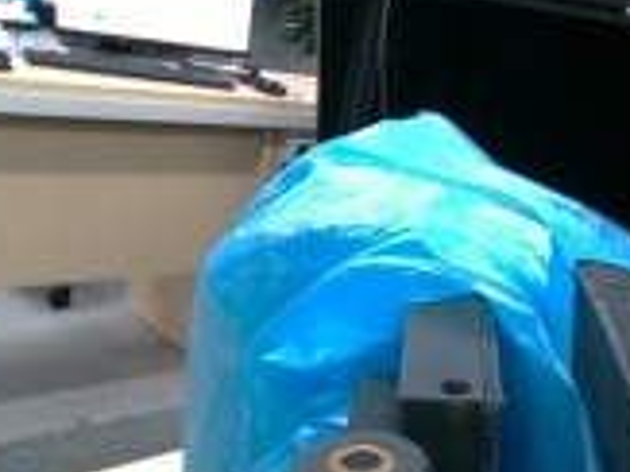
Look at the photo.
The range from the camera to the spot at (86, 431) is 1.92 m.
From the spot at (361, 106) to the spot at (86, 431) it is 0.94 m.
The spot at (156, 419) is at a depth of 2.01 m.
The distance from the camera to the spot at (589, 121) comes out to 1.33 m.
